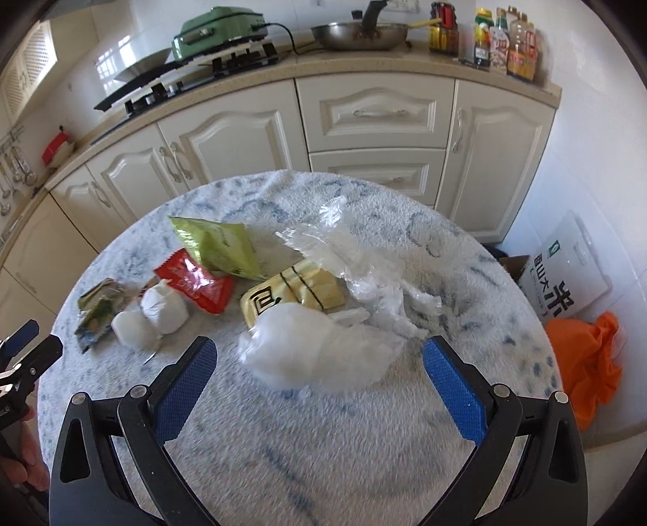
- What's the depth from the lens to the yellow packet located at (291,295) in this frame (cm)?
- 15.0 centimeters
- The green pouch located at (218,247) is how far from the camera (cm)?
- 16.5 centimeters
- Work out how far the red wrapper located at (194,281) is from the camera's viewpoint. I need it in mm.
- 178 millimeters
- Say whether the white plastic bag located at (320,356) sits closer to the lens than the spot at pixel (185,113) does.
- Yes
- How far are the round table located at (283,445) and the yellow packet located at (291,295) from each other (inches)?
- 3.6 inches
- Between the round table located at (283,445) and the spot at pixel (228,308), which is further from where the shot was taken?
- The spot at pixel (228,308)
